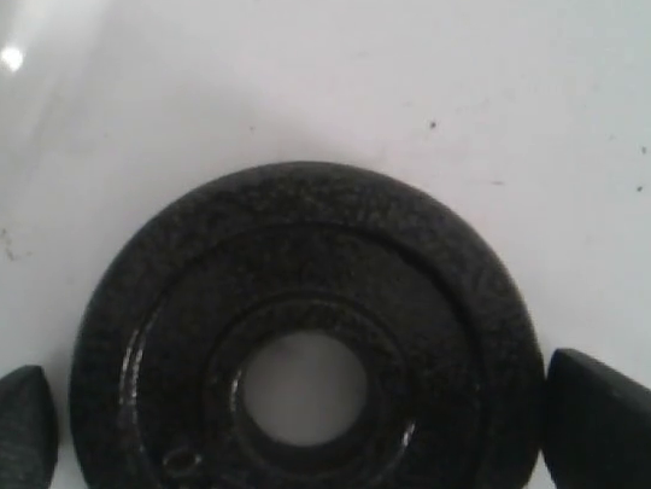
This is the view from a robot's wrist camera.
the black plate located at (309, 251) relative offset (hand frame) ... right by 3 millimeters; up by 31 millimeters; forward by 5 millimeters
